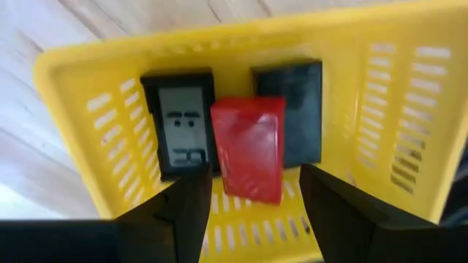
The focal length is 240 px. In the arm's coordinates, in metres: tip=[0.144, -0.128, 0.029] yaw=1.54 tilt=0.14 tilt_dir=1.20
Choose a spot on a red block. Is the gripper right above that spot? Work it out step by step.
Red block: at (248, 149)
Going straight down, the gripper lands at: (252, 160)
Error right in the picture ~ -0.001 m
Error up in the picture ~ 0.006 m
Picture right, in the arm's axes = (cos(yaw), sin(yaw)) = (cos(1.54), sin(1.54)) = (0.031, 1.000)
Picture up, in the arm's axes = (-sin(yaw), cos(yaw)) = (-1.000, 0.031)
Move = error right * picture right + error up * picture up = -0.001 * (0.031, 1.000) + 0.006 * (-1.000, 0.031) = (-0.006, -0.001) m
Target = tip + move = (0.144, -0.128) + (-0.006, -0.001) = (0.138, -0.129) m
Length of the move = sqrt((-0.006)**2 + (-0.001)**2) = 0.006 m
Lined up (within 0.02 m)? 0.006 < 0.02, so yes
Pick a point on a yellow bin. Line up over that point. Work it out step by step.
Yellow bin: at (96, 131)
Going straight down, the gripper lands at: (252, 160)
Error right in the picture ~ -0.062 m
Error up in the picture ~ 0.026 m
Picture right, in the arm's axes = (cos(yaw), sin(yaw)) = (cos(1.54), sin(1.54)) = (0.031, 1.000)
Picture up, in the arm's axes = (-sin(yaw), cos(yaw)) = (-1.000, 0.031)
Move = error right * picture right + error up * picture up = -0.062 * (0.031, 1.000) + 0.026 * (-1.000, 0.031) = (-0.028, -0.061) m
Target = tip + move = (0.144, -0.128) + (-0.028, -0.061) = (0.116, -0.189) m
Length of the move = sqrt((-0.028)**2 + (-0.061)**2) = 0.067 m
Lined up before moving (within 0.02 m)? 0.067 >= 0.02, so no
